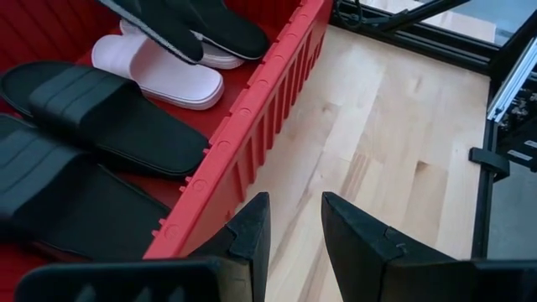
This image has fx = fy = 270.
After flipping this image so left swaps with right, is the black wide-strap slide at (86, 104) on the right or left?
right
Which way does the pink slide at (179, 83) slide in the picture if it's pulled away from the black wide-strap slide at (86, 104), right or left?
right
